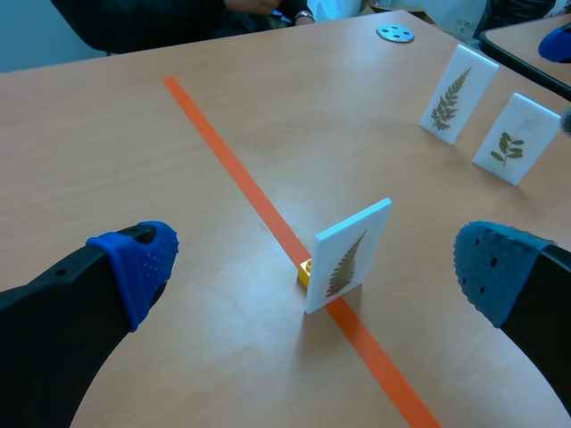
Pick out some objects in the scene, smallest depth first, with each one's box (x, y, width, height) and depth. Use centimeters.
- white fern card: [306, 198, 86, 116]; 26.6 cm
- yellow plastic block: [298, 259, 13, 29]; 31.4 cm
- white fern card: [473, 94, 87, 91]; 40.1 cm
- white fern card: [419, 45, 80, 99]; 42.2 cm
- blue disc with holes: [377, 24, 38, 19]; 69.0 cm

